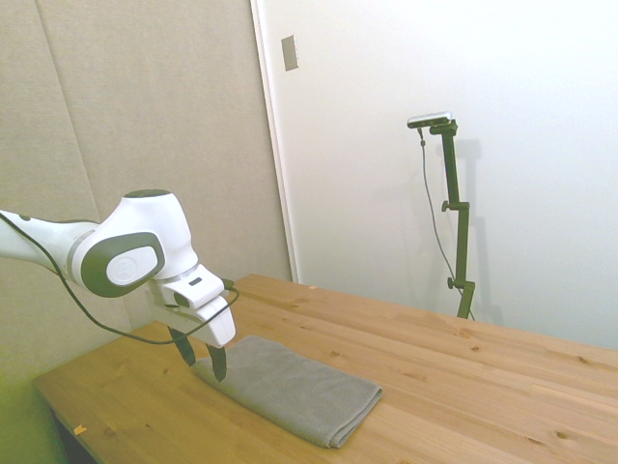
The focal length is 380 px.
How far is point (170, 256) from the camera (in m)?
0.58
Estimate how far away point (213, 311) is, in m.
0.59
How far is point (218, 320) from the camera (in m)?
0.60
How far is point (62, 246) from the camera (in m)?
0.55
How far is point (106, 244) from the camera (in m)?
0.51
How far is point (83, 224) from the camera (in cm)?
59.0
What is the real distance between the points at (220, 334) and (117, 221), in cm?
22.8
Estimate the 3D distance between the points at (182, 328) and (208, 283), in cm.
11.9
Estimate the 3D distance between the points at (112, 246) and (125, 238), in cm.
2.0
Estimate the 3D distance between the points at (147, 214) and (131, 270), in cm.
8.4
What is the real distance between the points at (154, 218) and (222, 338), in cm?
21.3
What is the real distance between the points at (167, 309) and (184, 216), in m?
0.18
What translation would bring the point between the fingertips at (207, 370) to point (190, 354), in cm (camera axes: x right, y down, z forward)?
-3.6, -2.5, 1.6
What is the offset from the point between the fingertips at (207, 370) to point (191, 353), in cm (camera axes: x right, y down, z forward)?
-3.4, -2.7, 1.8
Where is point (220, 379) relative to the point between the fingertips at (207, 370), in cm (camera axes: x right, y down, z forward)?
3.3, 0.3, -3.4
